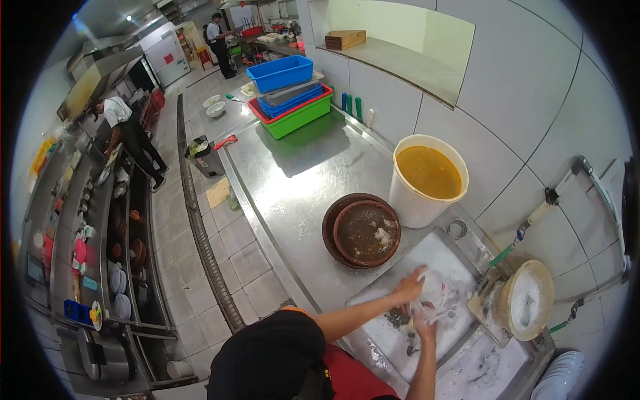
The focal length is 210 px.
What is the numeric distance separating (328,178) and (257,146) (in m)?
0.441

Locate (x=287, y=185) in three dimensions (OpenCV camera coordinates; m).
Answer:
(-0.156, -0.095, 0.854)

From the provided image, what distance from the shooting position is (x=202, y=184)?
2102 mm

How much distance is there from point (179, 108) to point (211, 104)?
10.813 feet

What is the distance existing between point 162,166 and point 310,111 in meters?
2.713

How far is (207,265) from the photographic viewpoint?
162.8cm

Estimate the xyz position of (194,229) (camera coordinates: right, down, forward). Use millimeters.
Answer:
(-1352, 225, 1812)

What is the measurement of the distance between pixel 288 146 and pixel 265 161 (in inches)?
5.38

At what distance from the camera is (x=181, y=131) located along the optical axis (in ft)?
9.115

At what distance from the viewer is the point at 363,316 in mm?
428

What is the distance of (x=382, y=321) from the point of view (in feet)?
2.008

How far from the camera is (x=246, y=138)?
104.9 centimetres

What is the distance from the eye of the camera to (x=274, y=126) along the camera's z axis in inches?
36.85

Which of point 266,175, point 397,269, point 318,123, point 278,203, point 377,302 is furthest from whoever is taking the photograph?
point 318,123

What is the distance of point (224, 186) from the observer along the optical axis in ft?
6.594

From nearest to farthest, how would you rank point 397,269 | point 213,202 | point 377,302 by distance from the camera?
point 377,302 < point 397,269 < point 213,202

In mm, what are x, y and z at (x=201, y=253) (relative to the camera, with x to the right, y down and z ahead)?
(-1178, 434, 1677)

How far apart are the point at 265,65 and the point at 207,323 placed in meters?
1.889

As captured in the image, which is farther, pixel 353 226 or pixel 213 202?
pixel 213 202

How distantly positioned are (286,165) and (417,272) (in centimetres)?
69.5

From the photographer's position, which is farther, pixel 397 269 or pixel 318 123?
pixel 318 123

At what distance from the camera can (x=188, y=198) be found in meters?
2.032
